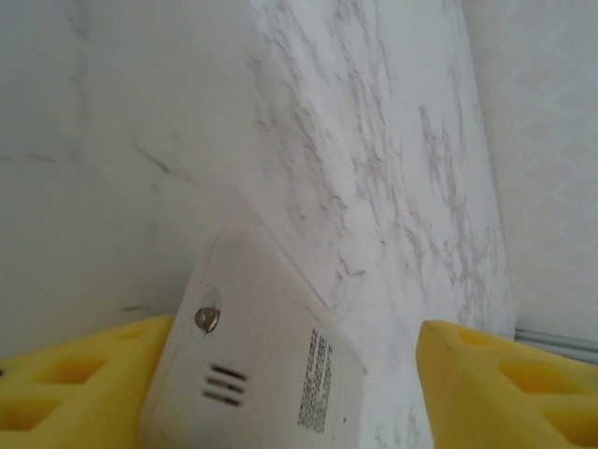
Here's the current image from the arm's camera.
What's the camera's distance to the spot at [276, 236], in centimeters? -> 14.1 cm.
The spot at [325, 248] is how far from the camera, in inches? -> 6.6 in or so.
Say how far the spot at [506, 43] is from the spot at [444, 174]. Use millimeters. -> Close to 174 mm.
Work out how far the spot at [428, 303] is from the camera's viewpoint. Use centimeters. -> 27.9 cm, roughly.
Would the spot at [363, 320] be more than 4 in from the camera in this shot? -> yep
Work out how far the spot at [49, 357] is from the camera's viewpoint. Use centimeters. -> Around 7.0 cm.
